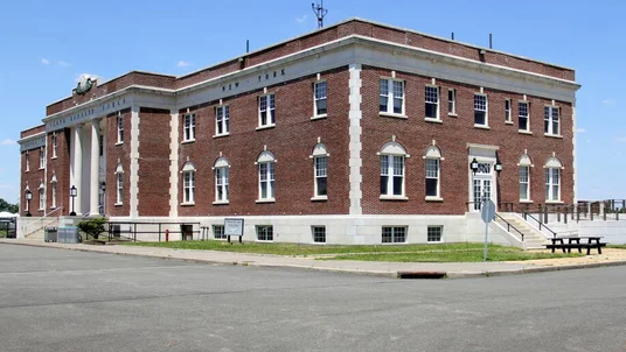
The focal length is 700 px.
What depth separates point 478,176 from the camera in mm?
36576

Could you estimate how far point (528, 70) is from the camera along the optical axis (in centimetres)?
3976

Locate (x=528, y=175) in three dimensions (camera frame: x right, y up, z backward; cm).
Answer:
(1211, 3, -3937)

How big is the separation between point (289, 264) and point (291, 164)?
1265 cm

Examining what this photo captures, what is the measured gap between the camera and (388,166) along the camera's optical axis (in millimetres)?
32955

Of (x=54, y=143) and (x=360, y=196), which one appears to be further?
(x=54, y=143)

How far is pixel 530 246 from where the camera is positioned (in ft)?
106

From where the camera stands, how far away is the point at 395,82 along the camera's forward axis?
33467 millimetres

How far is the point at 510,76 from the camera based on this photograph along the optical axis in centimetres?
3837

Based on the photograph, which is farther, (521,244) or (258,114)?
(258,114)

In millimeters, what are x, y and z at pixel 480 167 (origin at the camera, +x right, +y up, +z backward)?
(8813, 461, -36885)

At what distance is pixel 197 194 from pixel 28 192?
2952 cm

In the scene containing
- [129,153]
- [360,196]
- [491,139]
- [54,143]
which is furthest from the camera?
[54,143]

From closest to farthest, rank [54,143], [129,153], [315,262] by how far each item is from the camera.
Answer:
1. [315,262]
2. [129,153]
3. [54,143]

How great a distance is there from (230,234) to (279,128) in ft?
19.6

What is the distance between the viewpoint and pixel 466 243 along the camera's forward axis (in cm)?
3473

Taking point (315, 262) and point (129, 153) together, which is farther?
point (129, 153)

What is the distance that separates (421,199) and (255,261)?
475 inches

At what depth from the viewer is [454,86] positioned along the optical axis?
35767 mm

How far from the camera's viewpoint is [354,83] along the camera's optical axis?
3165 cm

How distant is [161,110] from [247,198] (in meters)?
10.3

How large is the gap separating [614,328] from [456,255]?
15824mm

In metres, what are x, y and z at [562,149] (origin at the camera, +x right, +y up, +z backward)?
(14.73, 1.55, -41.37)
